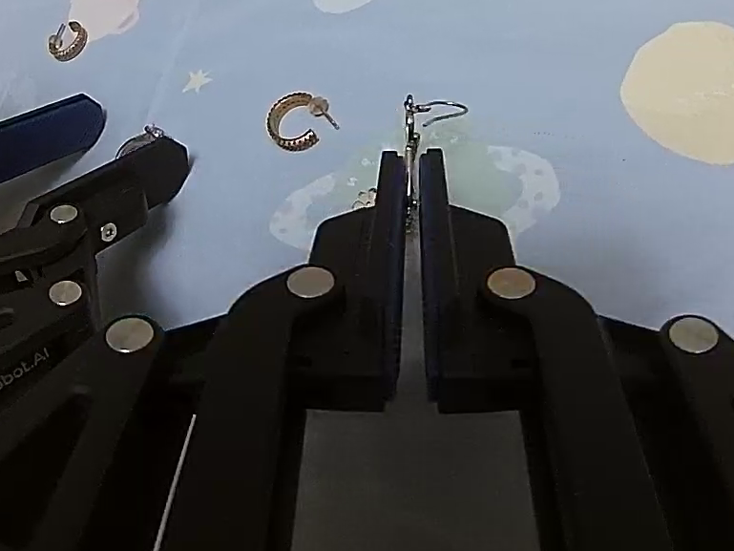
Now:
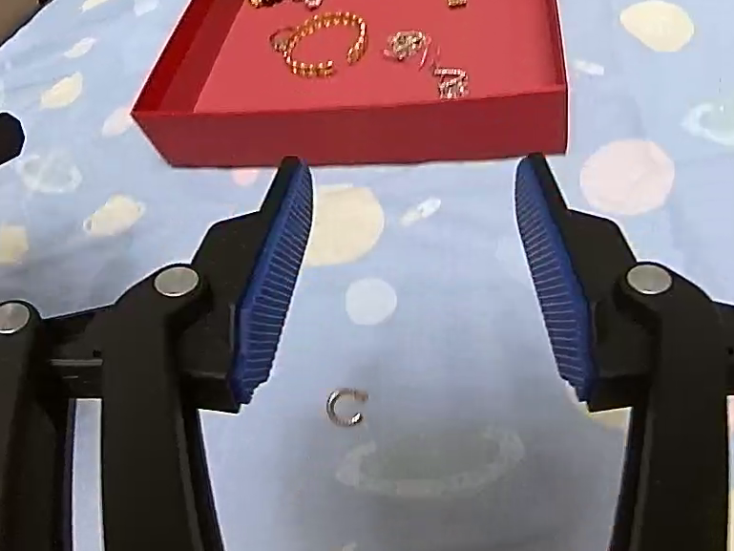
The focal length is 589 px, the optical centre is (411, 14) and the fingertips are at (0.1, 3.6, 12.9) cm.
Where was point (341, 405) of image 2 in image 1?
[288, 120]
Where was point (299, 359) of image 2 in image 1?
[241, 67]
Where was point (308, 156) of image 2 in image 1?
out of view
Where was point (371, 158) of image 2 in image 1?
out of view
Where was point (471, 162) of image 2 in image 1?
out of view
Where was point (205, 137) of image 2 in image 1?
out of view
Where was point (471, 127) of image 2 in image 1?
out of view
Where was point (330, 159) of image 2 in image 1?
out of view
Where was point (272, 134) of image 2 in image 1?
out of view
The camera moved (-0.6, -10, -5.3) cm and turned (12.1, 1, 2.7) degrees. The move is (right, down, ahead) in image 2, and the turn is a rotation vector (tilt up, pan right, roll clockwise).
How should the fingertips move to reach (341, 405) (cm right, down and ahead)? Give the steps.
Same point in image 1: (288, 120)
Lens distortion: too large to triangulate
Depth ~ 21.0 cm
Right of the camera ~ -3.0 cm
Down from the camera ~ 16.7 cm
From the fingertips = (right, down, depth) - fingertips = (-3.0, 16.7, 21.0) - (0.1, 3.6, 12.9) = (-3.1, 13.1, 8.1) cm
Between the fingers? no
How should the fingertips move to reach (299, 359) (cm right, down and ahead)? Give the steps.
Same point in image 1: (241, 67)
Lens distortion: too large to triangulate
Depth ~ 23.0 cm
Right of the camera ~ -5.1 cm
Down from the camera ~ 15.6 cm
From the fingertips = (right, down, depth) - fingertips = (-5.1, 15.6, 23.0) - (0.1, 3.6, 12.9) = (-5.2, 12.0, 10.1) cm
Between the fingers? no
